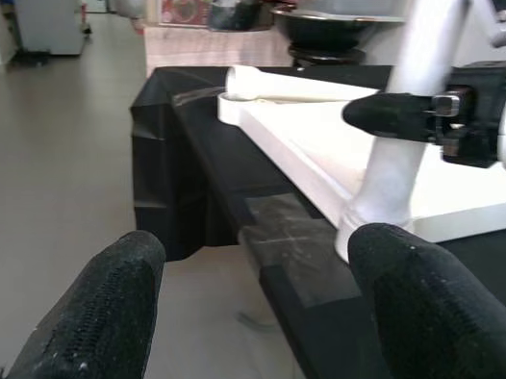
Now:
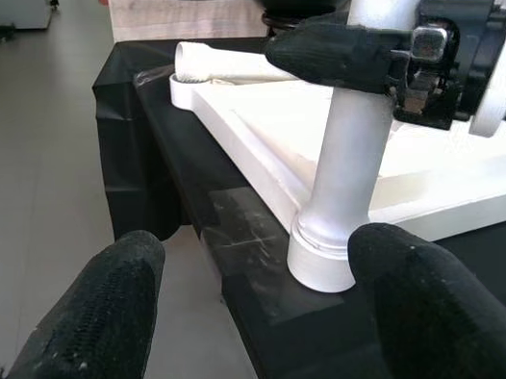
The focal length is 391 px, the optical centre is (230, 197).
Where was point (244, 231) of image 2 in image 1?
[279, 231]
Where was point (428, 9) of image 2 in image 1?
moved
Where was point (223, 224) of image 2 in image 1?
[260, 224]
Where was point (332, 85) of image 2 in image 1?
moved
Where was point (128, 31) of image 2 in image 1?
[161, 58]
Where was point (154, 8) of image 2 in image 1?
[186, 38]
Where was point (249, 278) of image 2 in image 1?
[285, 269]
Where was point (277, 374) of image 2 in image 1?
[311, 348]
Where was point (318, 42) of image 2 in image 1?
moved
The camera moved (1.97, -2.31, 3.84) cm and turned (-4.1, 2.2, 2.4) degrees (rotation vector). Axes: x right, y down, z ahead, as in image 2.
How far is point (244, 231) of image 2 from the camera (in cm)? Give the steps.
Match in image 1: (279, 231)
Lens distortion: small
Without the rotation = (279, 231) rotated by (4.1, -2.2, -2.4) degrees = (264, 201)
Disparity in y = 201 - 231 = -30 px
Pixels from centre = 201 - 197 = 4 px
Depth = (focal length * move down - pixels from centre * move ahead) / disparity = (391 * (-2.31) - 4 * 3.84) / (-30) = (-903.21 - 15.36) / (-30) = -918.57 / (-30) = 30.6 cm
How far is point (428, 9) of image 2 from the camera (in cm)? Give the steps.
Match in image 1: it moved, so can't triangulate
Estimated depth: about 15.7 cm
